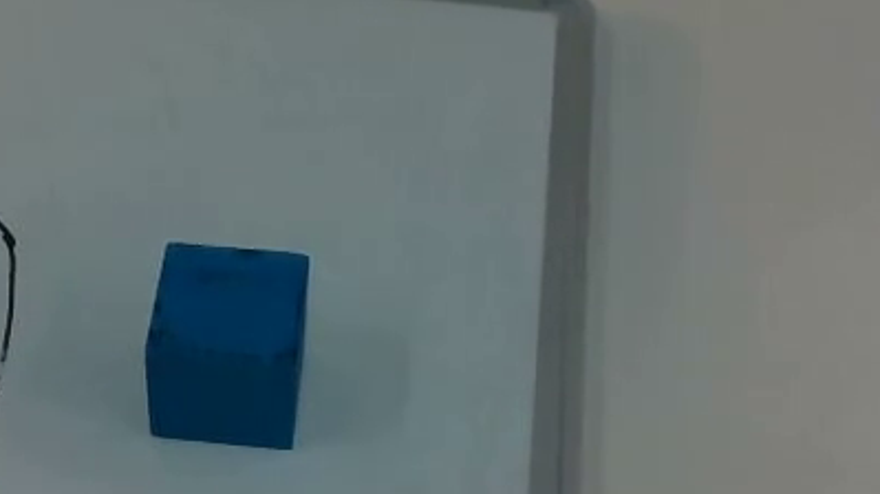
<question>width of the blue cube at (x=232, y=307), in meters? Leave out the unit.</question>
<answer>0.050</answer>
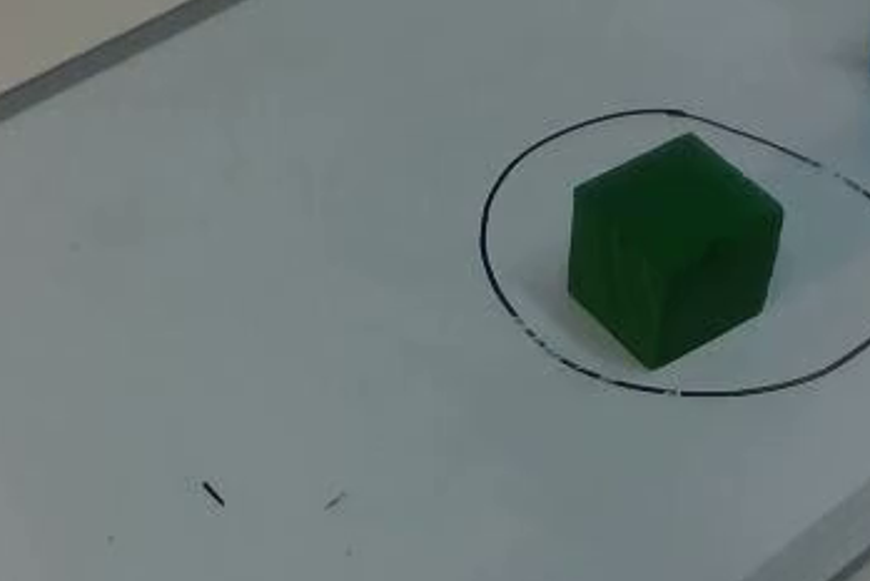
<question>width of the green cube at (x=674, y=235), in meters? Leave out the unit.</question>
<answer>0.073</answer>
